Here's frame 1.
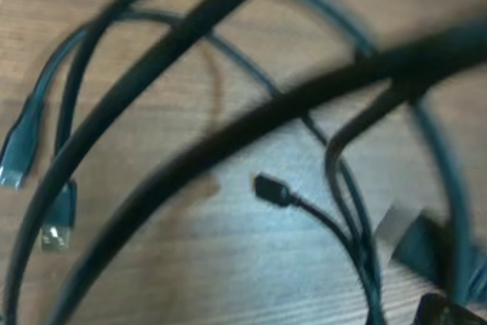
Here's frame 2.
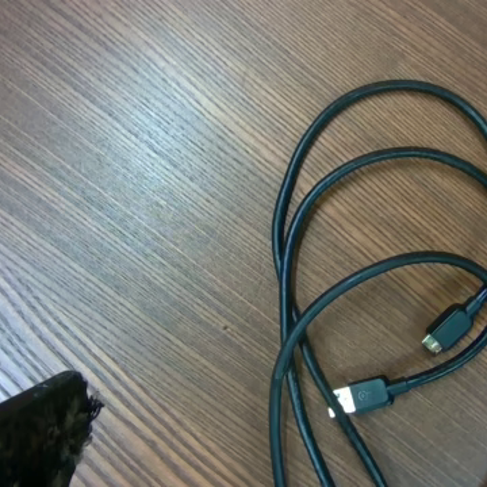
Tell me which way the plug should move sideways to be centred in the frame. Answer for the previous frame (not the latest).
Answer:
right
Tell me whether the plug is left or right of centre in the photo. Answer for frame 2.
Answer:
right
